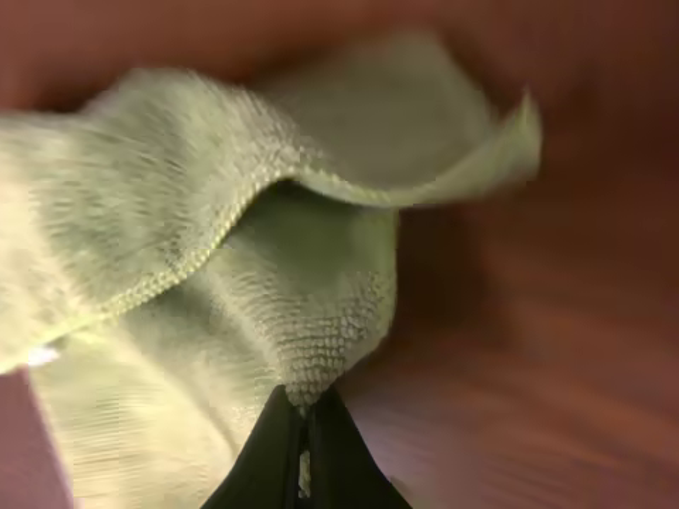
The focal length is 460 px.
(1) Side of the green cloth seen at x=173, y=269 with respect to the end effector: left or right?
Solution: left
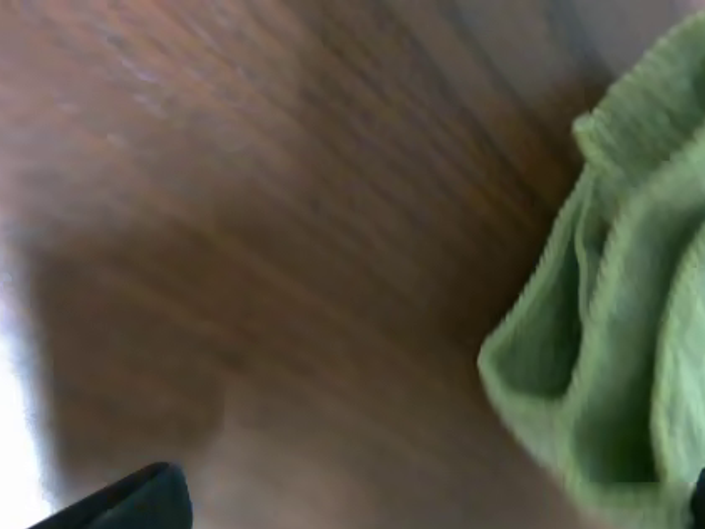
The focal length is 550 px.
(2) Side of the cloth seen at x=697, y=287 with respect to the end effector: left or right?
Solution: right
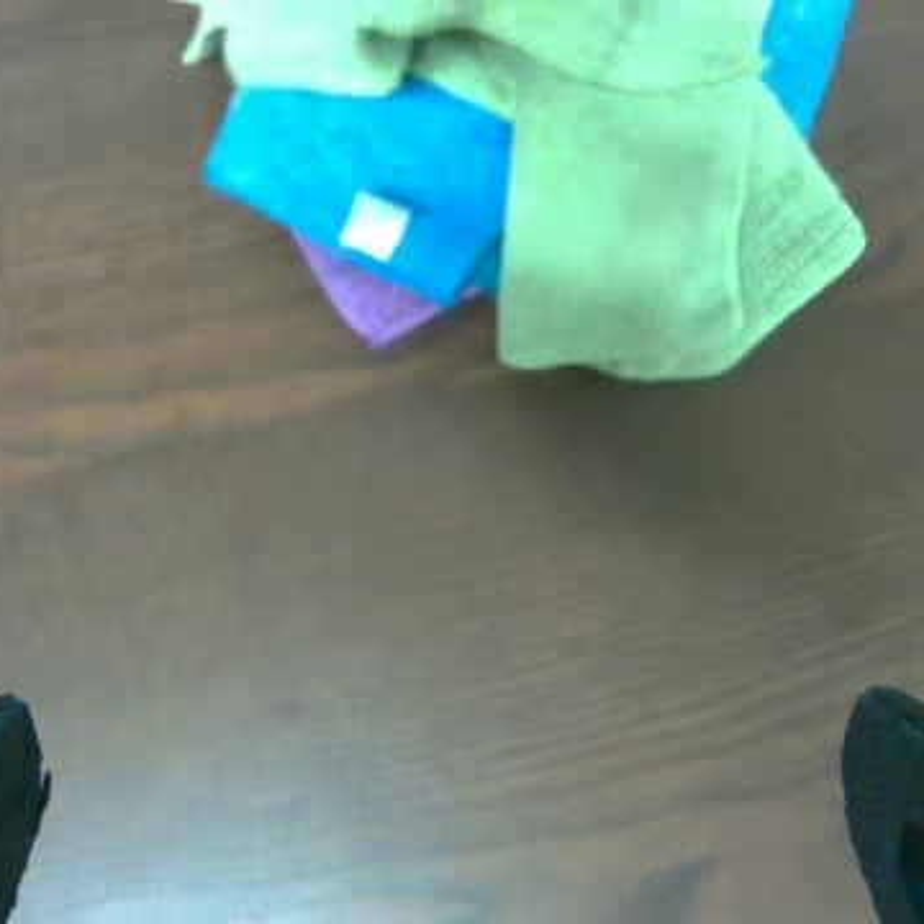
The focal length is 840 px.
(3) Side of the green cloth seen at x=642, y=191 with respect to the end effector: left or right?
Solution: right
